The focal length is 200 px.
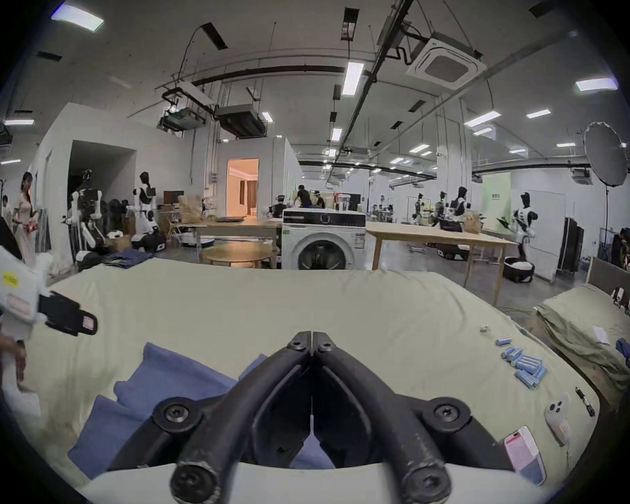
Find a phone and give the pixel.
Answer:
(523,455)

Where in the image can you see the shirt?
[167, 380]

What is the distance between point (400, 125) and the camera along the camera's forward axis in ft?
24.847

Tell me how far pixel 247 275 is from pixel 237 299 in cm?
23.6

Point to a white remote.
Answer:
(558, 415)

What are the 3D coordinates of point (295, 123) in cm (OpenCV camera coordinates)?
(-89.7, -604.9, 788.2)

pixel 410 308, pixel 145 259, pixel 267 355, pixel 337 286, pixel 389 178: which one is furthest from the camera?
pixel 389 178

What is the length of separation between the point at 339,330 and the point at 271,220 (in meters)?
1.357

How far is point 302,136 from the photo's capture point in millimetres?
8197

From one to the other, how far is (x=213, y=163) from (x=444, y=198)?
7.065 meters

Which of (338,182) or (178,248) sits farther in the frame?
(338,182)

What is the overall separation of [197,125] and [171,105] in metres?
1.152

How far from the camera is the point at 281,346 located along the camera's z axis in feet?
1.347

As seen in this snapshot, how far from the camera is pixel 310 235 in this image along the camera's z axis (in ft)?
4.368

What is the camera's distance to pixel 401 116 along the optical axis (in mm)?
6666

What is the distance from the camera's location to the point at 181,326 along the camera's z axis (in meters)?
0.419

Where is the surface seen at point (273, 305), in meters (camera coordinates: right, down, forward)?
(-0.130, 0.169, 0.591)

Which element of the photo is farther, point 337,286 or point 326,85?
point 326,85

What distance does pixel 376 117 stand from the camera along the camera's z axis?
7.153 m

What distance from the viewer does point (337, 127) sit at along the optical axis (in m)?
5.811
